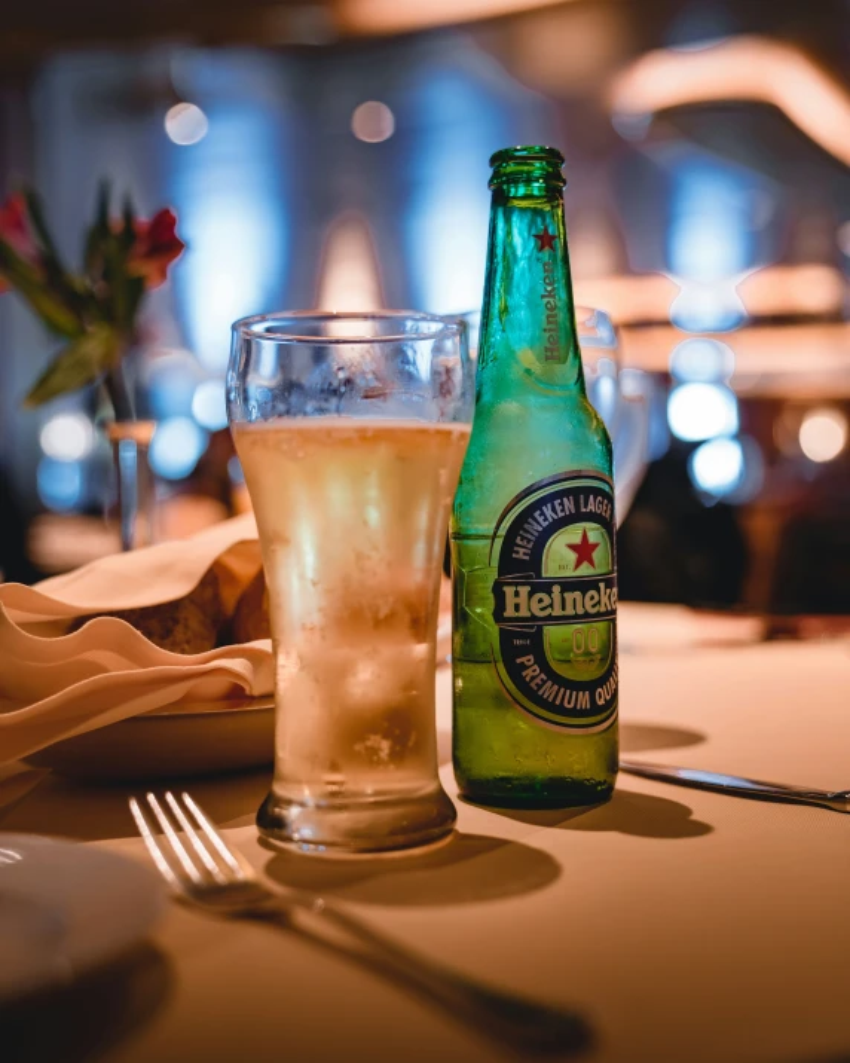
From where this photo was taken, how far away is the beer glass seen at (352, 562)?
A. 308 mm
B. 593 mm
B. 593 mm

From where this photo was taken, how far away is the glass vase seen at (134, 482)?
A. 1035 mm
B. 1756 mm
A. 1035 mm

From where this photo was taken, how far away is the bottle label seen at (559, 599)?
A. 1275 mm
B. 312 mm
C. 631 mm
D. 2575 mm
C. 631 mm

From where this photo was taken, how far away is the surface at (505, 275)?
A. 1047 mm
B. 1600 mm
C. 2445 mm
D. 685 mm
D. 685 mm

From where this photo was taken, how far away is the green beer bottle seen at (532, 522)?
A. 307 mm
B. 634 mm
B. 634 mm

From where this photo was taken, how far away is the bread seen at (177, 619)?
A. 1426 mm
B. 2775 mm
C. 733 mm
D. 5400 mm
C. 733 mm

